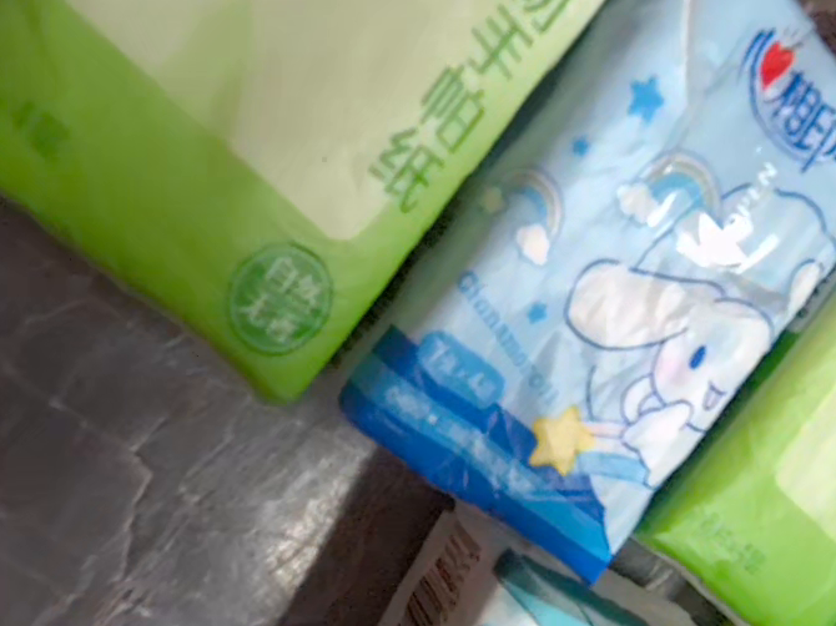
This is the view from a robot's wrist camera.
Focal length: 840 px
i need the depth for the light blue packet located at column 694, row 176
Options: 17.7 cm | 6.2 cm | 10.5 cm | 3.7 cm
10.5 cm
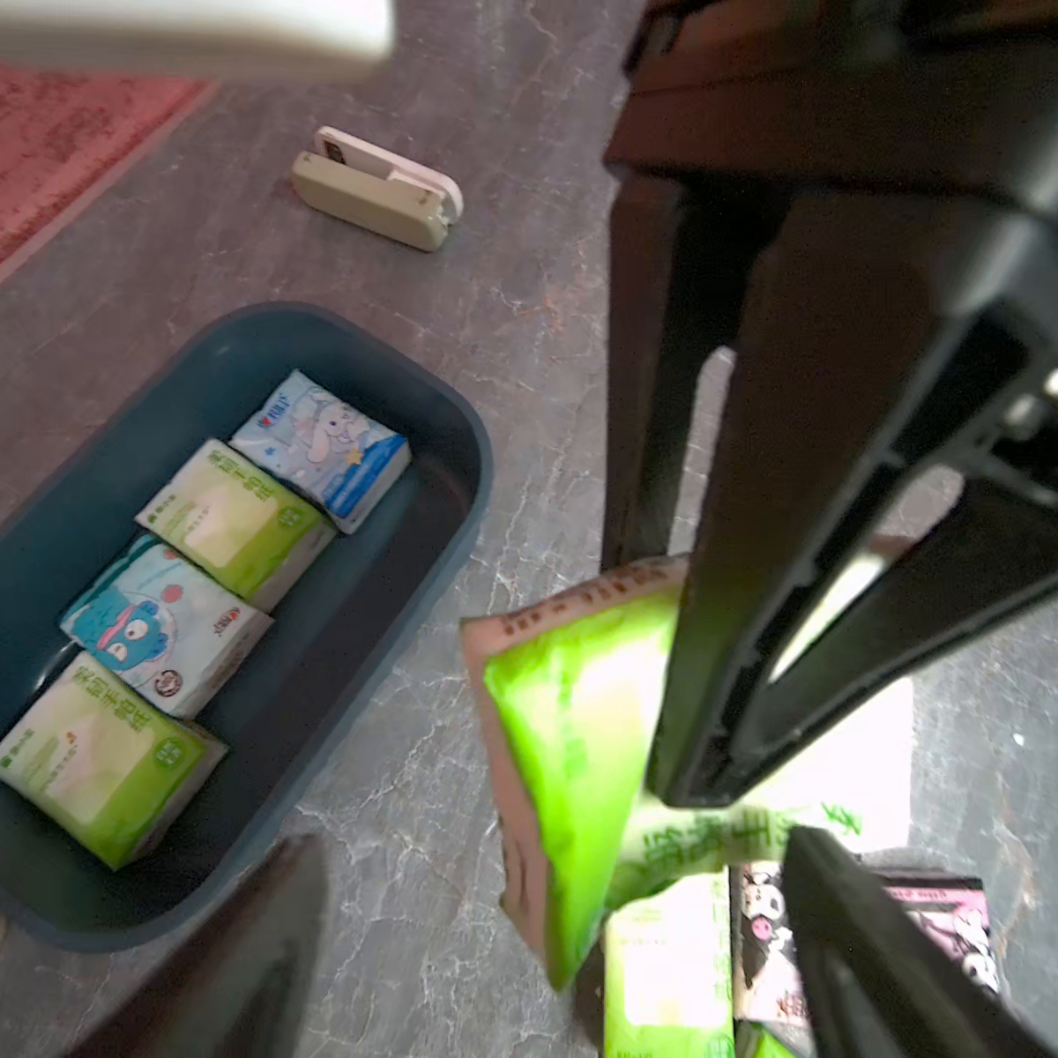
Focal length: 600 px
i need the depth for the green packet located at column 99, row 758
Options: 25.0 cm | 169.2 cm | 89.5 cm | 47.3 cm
25.0 cm
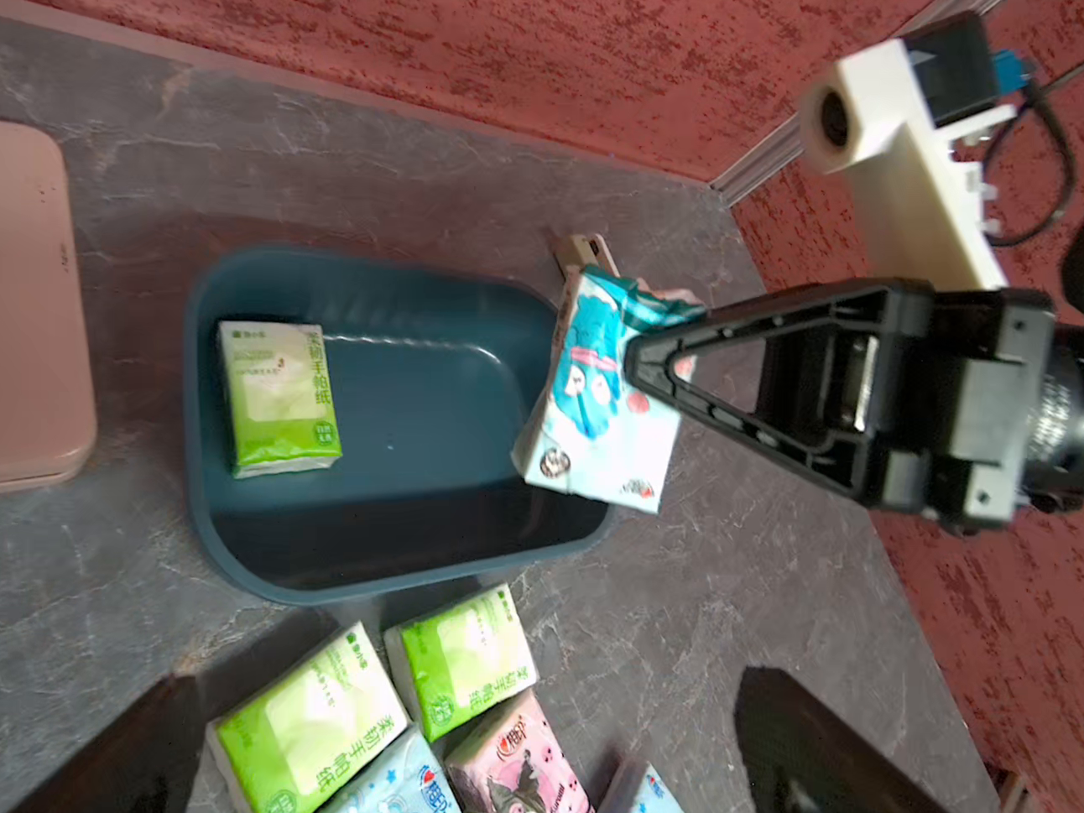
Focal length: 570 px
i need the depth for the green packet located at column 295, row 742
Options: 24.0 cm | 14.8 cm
24.0 cm
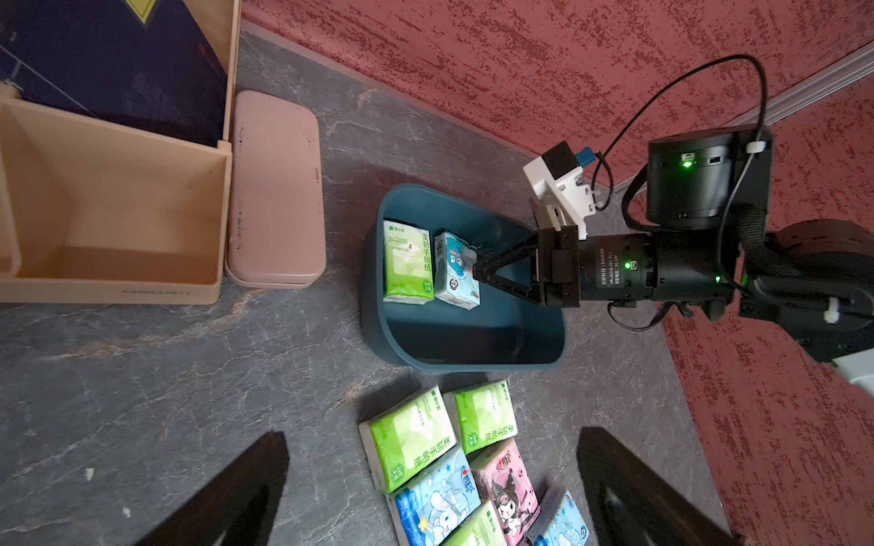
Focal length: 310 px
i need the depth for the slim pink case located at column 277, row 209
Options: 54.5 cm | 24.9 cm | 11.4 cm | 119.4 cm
24.9 cm
